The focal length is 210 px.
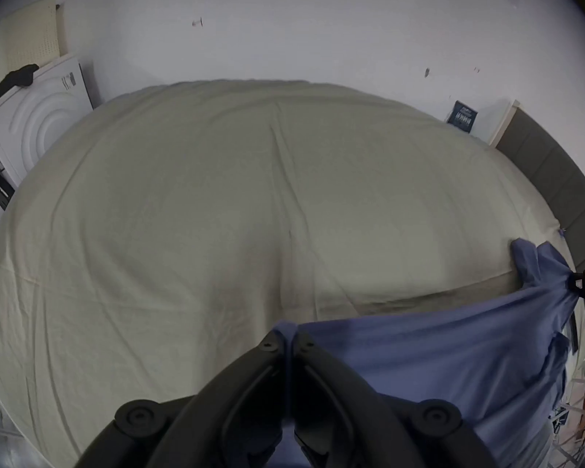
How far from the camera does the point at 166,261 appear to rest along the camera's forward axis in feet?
0.636

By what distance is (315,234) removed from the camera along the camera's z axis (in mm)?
233

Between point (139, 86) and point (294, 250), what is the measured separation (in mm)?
1133

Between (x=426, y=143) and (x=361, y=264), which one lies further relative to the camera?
(x=426, y=143)

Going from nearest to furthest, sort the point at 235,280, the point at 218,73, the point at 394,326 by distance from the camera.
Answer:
the point at 394,326
the point at 235,280
the point at 218,73

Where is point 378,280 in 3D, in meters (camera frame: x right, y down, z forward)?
(0.094, 0.050, 0.209)

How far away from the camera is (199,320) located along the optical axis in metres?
0.166

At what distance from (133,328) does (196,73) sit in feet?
3.238

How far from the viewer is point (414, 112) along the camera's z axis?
617 millimetres

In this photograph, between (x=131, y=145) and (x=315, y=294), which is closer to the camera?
(x=315, y=294)

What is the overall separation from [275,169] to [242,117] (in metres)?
0.203

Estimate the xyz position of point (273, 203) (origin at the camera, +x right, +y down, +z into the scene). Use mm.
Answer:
(-23, -38, 253)

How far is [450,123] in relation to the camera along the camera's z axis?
78.0 cm

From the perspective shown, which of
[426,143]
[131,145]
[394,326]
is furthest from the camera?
[426,143]

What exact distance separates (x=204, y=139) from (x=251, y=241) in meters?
0.239

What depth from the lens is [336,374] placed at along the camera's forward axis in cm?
6.5

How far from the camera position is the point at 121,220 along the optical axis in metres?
0.216

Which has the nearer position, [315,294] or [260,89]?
[315,294]

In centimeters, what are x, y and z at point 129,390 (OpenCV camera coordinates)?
(-15.0, 14.4, 11.3)

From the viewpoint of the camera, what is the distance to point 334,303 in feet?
0.625

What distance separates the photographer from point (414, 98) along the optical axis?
2.392 feet

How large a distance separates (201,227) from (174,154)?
0.584 ft

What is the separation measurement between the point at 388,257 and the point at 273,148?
0.800 feet
